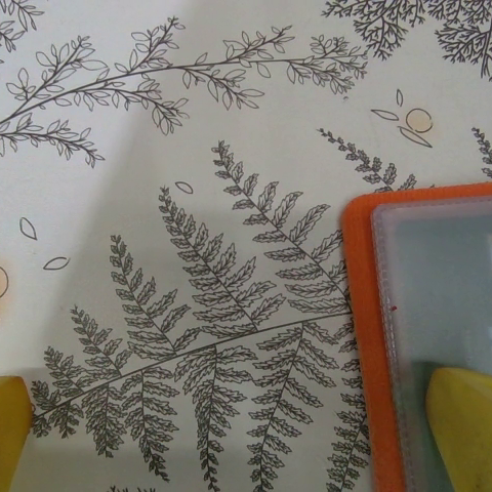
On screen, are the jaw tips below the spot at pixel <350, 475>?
no

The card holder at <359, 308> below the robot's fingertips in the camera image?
no

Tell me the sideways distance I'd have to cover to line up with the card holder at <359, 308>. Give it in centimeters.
3.3 cm right

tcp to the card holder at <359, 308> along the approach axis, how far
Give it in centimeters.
approximately 1.5 cm

